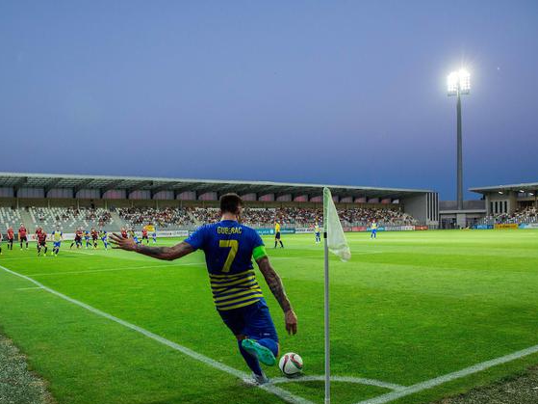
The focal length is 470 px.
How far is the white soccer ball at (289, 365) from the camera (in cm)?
568.8
